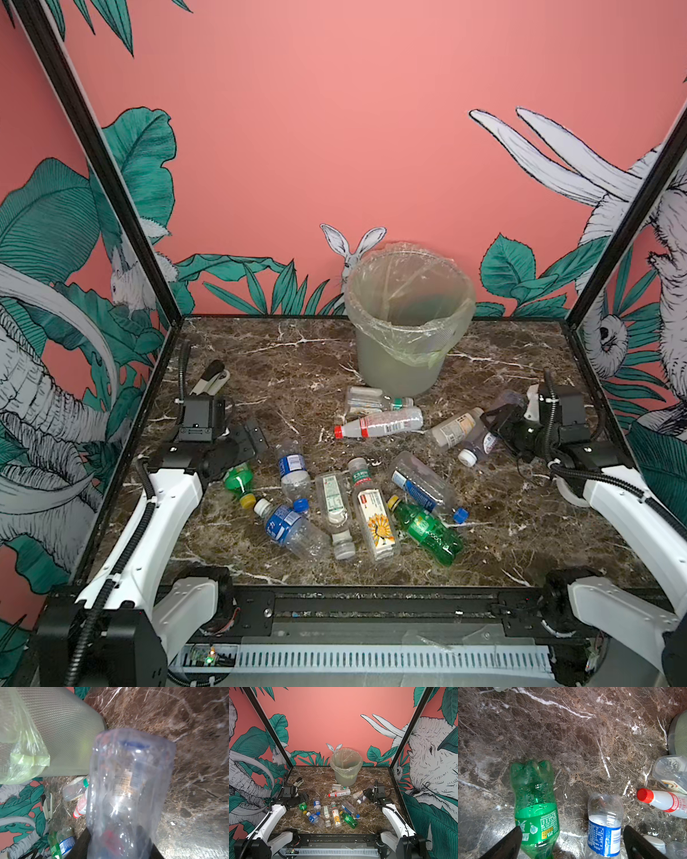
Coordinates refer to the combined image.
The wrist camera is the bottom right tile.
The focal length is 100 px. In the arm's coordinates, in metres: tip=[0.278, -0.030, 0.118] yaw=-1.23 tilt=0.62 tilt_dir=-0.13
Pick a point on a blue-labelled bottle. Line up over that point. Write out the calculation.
Blue-labelled bottle: pixel (604, 826)
Going straight down, the gripper lands at: (557, 812)
Error right in the image ≈ 0.074 m
Error up in the image ≈ -0.026 m
Image right, in the arm's axes = (cos(yaw), sin(yaw)) = (cos(-1.23), sin(-1.23)) = (0.334, -0.942)
Image up, in the arm's axes = (-sin(yaw), cos(yaw)) = (0.942, 0.334)
Move = error right × image right + error up × image up = 0.074 × (0.334, -0.942) + (-0.026) × (0.942, 0.334) = (0.000, -0.078) m
New position = tip + move = (0.278, -0.030) + (0.000, -0.078) = (0.278, -0.108) m
Length of the move = √(0.000² + (-0.078)²) = 0.078 m
Lined up to begin with (within 0.02 m)? 0.078 ≥ 0.02, so no
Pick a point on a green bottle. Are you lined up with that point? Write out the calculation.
Green bottle: pixel (535, 807)
Going straight down, the gripper lands at: (557, 812)
Error right in the image ≈ -0.030 m
Error up in the image ≈ 0.011 m
Image right, in the arm's axes = (cos(yaw), sin(yaw)) = (cos(-1.23), sin(-1.23)) = (0.334, -0.942)
Image up, in the arm's axes = (-sin(yaw), cos(yaw)) = (0.942, 0.334)
Move = error right × image right + error up × image up = -0.030 × (0.334, -0.942) + 0.011 × (0.942, 0.334) = (0.000, 0.032) m
New position = tip + move = (0.278, -0.030) + (0.000, 0.032) = (0.278, 0.002) m
Length of the move = √(0.000² + 0.032²) = 0.032 m
Lined up (within 0.02 m)? 0.032 ≥ 0.02, so no
